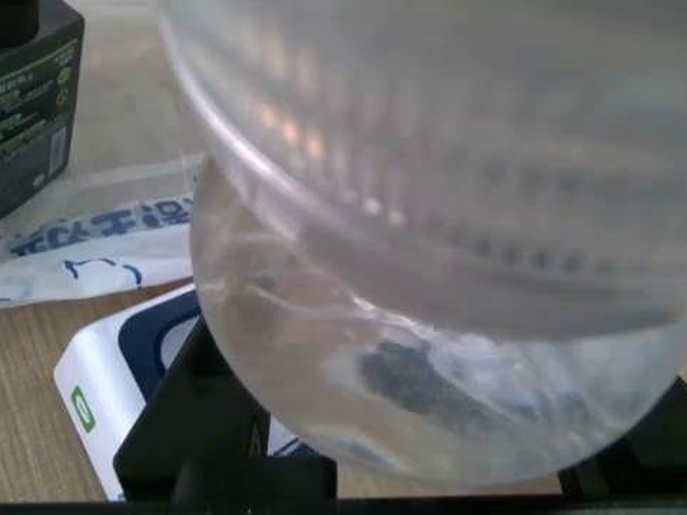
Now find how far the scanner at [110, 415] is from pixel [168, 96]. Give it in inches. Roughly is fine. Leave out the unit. 9
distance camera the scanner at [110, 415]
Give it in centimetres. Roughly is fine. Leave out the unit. 17
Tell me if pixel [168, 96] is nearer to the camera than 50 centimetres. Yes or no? yes
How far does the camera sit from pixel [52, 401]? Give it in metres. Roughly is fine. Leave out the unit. 0.21
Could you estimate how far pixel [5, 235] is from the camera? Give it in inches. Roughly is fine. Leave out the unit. 9
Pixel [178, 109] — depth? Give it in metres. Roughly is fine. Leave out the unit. 0.32
